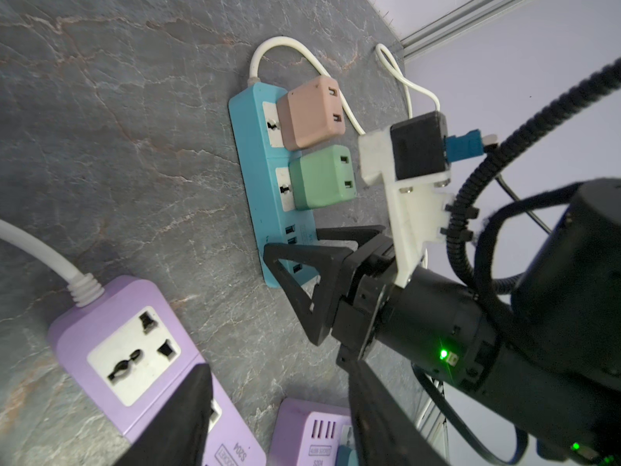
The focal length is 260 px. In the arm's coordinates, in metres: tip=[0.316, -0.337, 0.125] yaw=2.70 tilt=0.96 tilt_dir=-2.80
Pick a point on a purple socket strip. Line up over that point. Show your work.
Purple socket strip: at (85, 326)
Where the gripper would land: (175, 342)
Offset right in the image ≈ -0.042 m
Offset up in the image ≈ 0.014 m
Image right, in the arm's axes = (cos(yaw), sin(yaw)) = (cos(2.70), sin(2.70)) = (-0.904, 0.427)
Image up, in the arm's axes = (-sin(yaw), cos(yaw)) = (-0.427, -0.904)
Move = offset right * image right + offset up * image up = -0.042 * (-0.904, 0.427) + 0.014 * (-0.427, -0.904) = (0.032, -0.031) m
Target = tip + move = (0.316, -0.337) + (0.032, -0.031) = (0.348, -0.368) m
Length of the move = sqrt(0.032^2 + (-0.031)^2) = 0.045 m
Lined up before the move (within 0.02 m)? 0.045 >= 0.02, so no
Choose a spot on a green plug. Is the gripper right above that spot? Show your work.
Green plug: at (321, 173)
Where the gripper would land: (175, 342)
Offset right in the image ≈ 0.091 m
Offset up in the image ≈ 0.105 m
Image right, in the arm's axes = (cos(yaw), sin(yaw)) = (cos(2.70), sin(2.70)) = (-0.904, 0.427)
Image up, in the arm's axes = (-sin(yaw), cos(yaw)) = (-0.427, -0.904)
Move = offset right * image right + offset up * image up = 0.091 * (-0.904, 0.427) + 0.105 * (-0.427, -0.904) = (-0.127, -0.056) m
Target = tip + move = (0.316, -0.337) + (-0.127, -0.056) = (0.189, -0.393) m
Length of the move = sqrt((-0.127)^2 + (-0.056)^2) = 0.139 m
Lined up (within 0.02 m)? 0.139 >= 0.02, so no
